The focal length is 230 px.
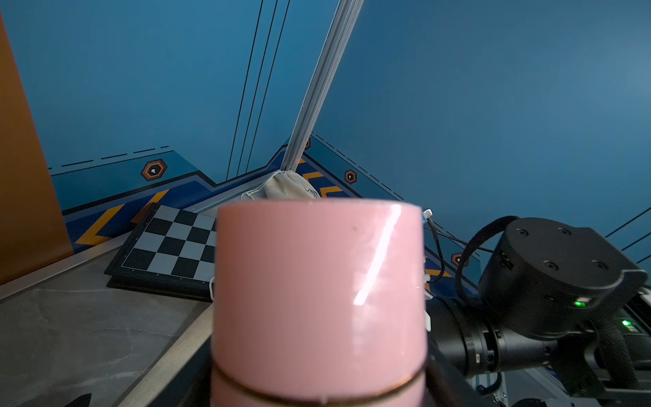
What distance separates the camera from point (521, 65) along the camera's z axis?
0.503 meters

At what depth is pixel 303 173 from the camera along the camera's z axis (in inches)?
33.90

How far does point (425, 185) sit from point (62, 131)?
0.733 m

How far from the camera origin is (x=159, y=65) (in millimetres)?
340

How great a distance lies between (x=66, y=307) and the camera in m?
0.331

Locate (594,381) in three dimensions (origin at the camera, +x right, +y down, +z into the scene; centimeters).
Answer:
(19.2, 11.9, 17.5)

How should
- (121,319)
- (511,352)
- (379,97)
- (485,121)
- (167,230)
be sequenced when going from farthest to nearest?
(379,97)
(485,121)
(167,230)
(121,319)
(511,352)

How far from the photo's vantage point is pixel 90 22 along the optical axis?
25.6 cm

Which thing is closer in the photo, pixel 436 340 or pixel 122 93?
pixel 436 340

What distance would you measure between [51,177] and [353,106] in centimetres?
64.6

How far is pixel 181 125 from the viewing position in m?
0.427

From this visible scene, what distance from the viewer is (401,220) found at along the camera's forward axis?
0.220 feet

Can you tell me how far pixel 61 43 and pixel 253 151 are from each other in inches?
16.84

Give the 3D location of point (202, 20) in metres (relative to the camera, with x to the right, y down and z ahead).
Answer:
(-0.192, -0.266, 0.353)

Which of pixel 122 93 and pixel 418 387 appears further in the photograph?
pixel 122 93

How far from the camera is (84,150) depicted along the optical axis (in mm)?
325

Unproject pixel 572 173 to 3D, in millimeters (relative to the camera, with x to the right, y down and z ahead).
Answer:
(532, -61, 518)

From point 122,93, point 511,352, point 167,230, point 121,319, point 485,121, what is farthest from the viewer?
point 485,121

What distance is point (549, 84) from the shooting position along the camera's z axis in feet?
1.611

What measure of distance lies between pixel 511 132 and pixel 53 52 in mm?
784

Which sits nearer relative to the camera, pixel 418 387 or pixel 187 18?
pixel 418 387

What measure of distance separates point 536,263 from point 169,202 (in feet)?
1.982

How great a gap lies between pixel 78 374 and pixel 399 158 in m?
0.735
